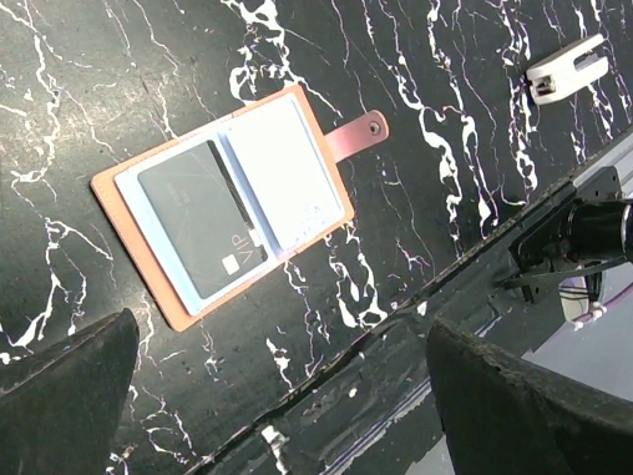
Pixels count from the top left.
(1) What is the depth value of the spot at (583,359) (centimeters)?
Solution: 55.9 cm.
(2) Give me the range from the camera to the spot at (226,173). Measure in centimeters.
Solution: 30.7 cm.
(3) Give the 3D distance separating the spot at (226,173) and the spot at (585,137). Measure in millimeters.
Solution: 433 mm.
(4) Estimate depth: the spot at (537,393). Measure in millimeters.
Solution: 87 mm.
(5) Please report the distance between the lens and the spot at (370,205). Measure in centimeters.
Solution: 38.4 cm.
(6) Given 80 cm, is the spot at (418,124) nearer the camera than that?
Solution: Yes.
